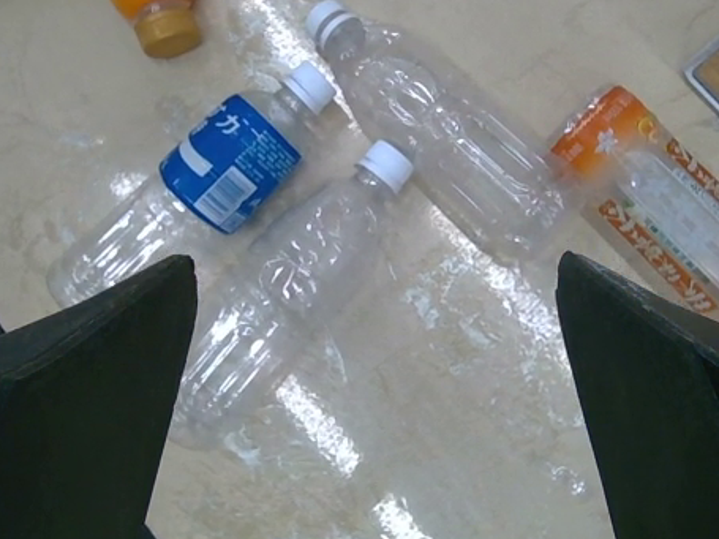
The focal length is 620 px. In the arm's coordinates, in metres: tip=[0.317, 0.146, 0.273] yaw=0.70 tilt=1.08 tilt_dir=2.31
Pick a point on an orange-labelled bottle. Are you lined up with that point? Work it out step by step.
Orange-labelled bottle: at (692, 222)
Where the gripper would land if lowered straight down: (408, 302)
Gap right in the picture ~ 0.158 m
Gap up in the picture ~ 0.041 m
Picture right, in the arm's axes = (cos(yaw), sin(yaw)) = (cos(0.70), sin(0.70)) = (0.765, 0.644)
Picture up, in the arm's axes = (-sin(yaw), cos(yaw)) = (-0.644, 0.765)
Move = gap right * picture right + gap up * picture up = 0.158 * (0.765, 0.644) + 0.041 * (-0.644, 0.765) = (0.094, 0.133) m
New position = tip + move = (0.317, 0.146) + (0.094, 0.133) = (0.411, 0.279) m
Distance to move = sqrt(0.094**2 + 0.133**2) = 0.163 m
Lined up (within 0.02 m)? 0.163 >= 0.02, so no
